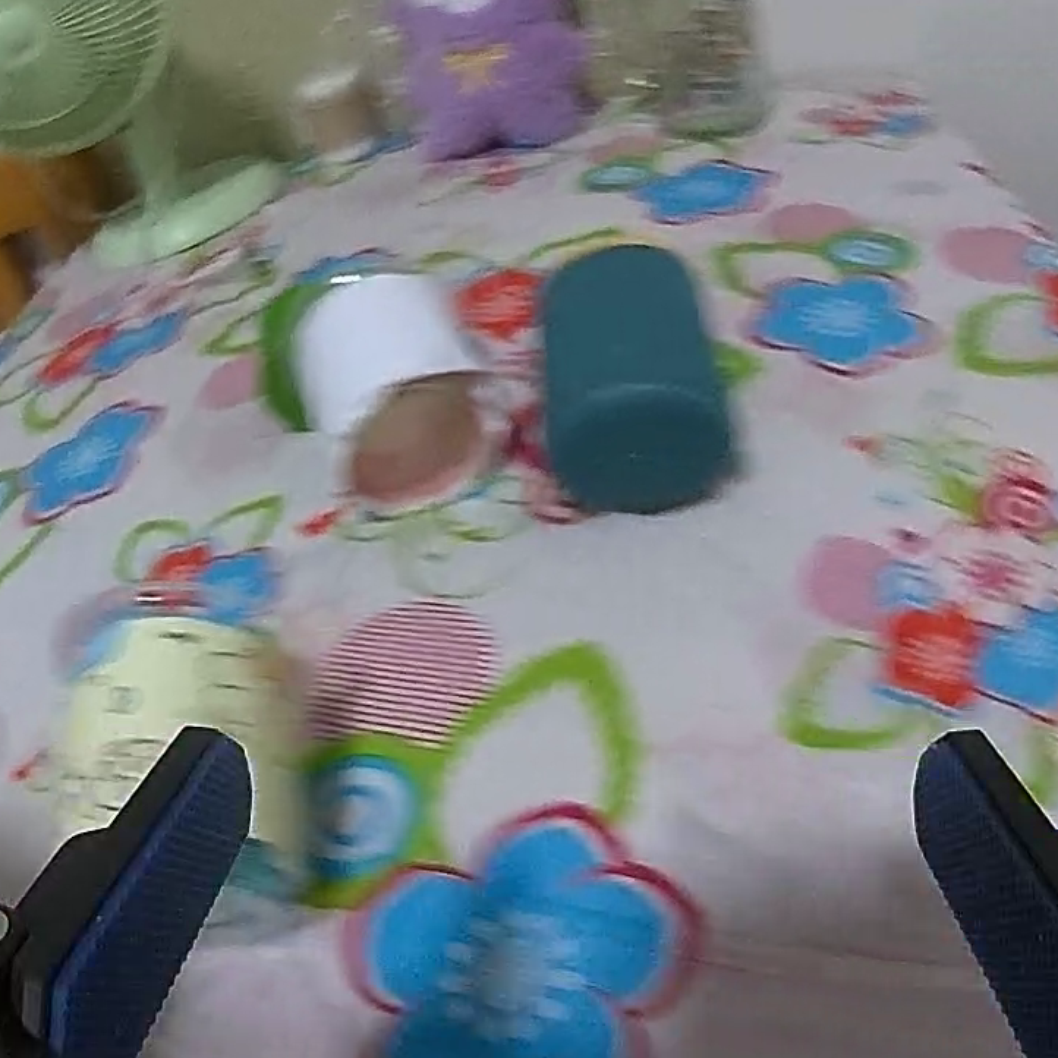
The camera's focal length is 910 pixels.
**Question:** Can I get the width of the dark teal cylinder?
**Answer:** Approx. 0.055m.

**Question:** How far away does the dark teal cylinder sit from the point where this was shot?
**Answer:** Approx. 0.278m.

